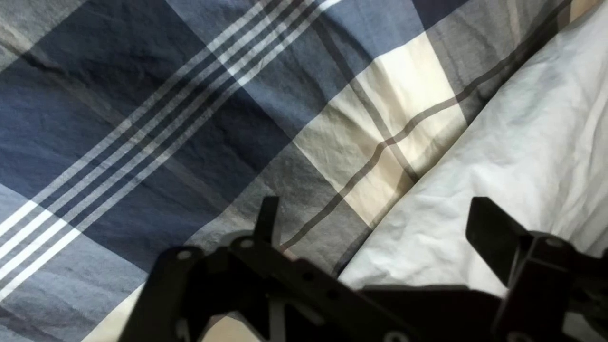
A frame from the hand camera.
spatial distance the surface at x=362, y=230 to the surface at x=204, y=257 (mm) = 284
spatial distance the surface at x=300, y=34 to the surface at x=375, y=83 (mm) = 86
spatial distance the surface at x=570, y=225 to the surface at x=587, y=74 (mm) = 145
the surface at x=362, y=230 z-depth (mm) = 375
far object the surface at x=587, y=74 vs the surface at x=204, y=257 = surface at x=587, y=74
